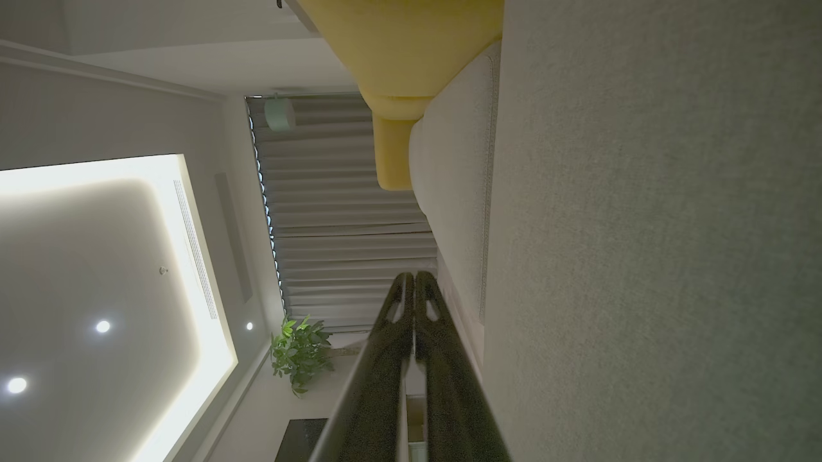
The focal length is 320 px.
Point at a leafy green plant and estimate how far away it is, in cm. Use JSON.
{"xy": [300, 345], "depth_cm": 333.2}
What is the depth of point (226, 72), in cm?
214.0
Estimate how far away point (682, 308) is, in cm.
12.9
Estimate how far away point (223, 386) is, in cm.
301.7
